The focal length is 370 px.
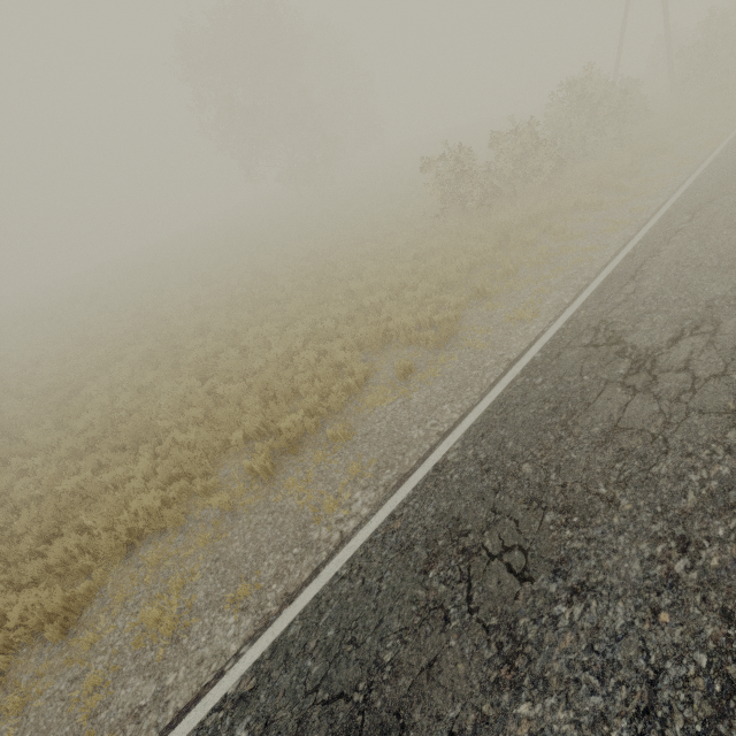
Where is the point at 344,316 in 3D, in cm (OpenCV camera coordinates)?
(-71, -153, 1101)

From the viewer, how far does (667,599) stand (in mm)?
3338

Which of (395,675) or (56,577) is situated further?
(56,577)

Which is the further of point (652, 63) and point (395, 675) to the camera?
point (652, 63)

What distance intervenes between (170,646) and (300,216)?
26.3 metres

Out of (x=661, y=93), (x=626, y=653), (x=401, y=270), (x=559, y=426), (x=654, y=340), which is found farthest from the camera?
(x=661, y=93)

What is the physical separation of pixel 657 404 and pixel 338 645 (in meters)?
5.06

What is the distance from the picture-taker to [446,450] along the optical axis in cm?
562

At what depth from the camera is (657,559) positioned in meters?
3.61

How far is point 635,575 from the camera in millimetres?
3557

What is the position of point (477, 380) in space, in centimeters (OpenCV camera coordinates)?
(207, 23, 694)

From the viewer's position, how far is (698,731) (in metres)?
2.68

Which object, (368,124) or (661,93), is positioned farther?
(368,124)

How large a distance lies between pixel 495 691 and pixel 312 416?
204 inches

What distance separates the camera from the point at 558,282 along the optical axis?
8.98m

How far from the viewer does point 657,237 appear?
29.3ft

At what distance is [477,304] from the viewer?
930 cm

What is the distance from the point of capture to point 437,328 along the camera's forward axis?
834cm

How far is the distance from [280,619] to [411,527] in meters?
1.88

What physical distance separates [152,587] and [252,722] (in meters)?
2.75

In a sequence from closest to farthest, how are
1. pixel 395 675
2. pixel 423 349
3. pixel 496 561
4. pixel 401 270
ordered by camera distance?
pixel 395 675 < pixel 496 561 < pixel 423 349 < pixel 401 270
